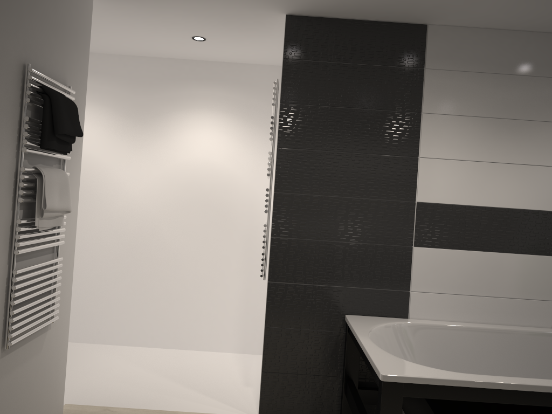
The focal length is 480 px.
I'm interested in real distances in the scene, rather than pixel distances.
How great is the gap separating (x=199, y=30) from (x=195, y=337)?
253 cm

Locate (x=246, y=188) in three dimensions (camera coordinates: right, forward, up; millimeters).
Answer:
(-262, 4180, 21)

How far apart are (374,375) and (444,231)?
119 cm

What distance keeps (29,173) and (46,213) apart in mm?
207

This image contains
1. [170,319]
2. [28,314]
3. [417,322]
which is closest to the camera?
[28,314]

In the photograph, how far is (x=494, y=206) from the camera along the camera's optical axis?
9.82 ft

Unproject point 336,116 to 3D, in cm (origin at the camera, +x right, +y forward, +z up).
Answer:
(38, 299, 47)

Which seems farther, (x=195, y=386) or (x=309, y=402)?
(x=195, y=386)

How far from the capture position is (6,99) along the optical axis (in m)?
2.04

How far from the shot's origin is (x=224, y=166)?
13.7ft

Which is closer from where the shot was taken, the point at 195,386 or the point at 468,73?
the point at 468,73

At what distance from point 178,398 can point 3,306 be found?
1471mm

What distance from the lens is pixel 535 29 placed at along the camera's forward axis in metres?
2.98

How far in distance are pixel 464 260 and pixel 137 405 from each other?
2.26 metres

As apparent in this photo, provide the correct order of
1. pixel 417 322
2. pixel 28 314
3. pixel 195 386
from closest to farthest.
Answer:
pixel 28 314 → pixel 417 322 → pixel 195 386

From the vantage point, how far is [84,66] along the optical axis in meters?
2.82

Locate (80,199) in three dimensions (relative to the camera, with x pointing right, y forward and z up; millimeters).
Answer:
(-1710, 4170, -69)

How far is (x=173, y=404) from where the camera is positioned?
10.1ft

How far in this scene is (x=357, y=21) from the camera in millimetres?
3002

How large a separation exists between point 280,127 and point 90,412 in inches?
82.2

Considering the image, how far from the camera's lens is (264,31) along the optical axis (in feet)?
11.0

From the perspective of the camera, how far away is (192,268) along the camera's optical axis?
416 centimetres
